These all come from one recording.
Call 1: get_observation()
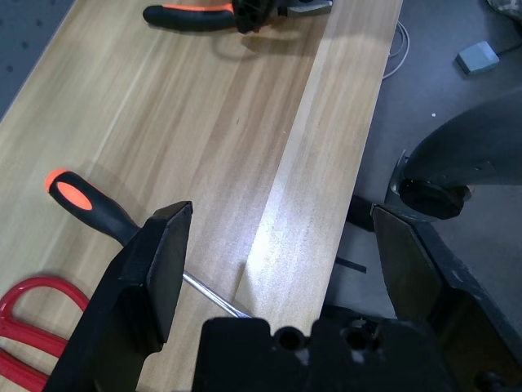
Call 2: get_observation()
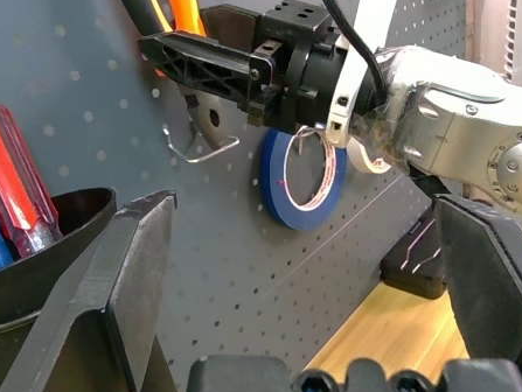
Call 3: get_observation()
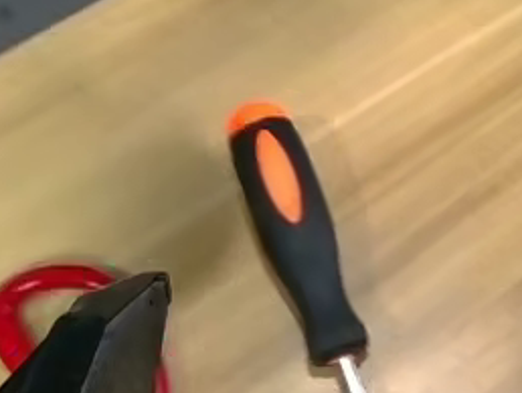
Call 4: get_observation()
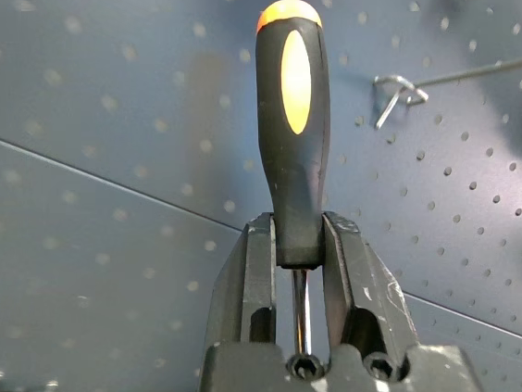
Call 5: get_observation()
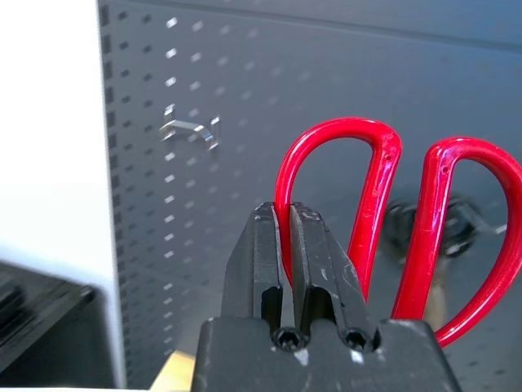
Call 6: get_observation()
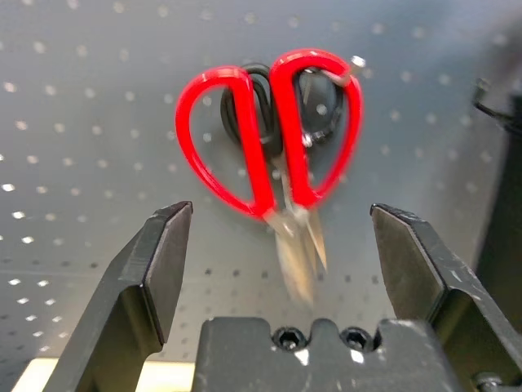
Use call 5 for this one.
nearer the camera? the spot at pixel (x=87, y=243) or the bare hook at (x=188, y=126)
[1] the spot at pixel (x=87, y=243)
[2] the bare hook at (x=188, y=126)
[2]
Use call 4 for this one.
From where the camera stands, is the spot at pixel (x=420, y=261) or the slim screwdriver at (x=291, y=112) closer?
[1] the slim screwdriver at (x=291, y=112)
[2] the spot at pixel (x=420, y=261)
[1]
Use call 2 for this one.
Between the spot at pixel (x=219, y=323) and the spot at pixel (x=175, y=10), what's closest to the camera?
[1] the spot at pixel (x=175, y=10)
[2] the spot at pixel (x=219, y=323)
[1]
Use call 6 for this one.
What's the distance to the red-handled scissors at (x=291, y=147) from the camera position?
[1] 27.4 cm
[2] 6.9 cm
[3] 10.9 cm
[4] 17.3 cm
[4]
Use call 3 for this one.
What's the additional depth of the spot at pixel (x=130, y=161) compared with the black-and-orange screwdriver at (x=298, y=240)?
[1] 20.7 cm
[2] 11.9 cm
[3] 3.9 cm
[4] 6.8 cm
[3]
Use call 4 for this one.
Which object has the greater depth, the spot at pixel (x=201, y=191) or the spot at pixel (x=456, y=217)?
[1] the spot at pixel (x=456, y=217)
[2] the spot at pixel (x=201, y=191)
[1]
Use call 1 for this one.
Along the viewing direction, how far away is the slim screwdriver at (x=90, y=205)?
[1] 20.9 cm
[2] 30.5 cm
[1]
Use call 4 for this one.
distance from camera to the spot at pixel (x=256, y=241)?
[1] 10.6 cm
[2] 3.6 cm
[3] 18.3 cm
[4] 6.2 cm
[1]
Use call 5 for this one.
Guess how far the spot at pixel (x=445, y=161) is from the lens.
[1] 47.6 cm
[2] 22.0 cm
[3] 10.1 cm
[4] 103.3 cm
[3]
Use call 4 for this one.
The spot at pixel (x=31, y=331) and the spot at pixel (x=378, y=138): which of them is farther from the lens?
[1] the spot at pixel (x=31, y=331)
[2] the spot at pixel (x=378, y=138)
[2]
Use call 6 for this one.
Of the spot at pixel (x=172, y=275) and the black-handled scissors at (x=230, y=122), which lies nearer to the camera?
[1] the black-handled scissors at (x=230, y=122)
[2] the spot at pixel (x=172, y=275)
[2]
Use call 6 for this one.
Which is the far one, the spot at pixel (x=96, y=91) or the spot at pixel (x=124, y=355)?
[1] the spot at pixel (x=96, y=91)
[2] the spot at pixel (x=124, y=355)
[1]
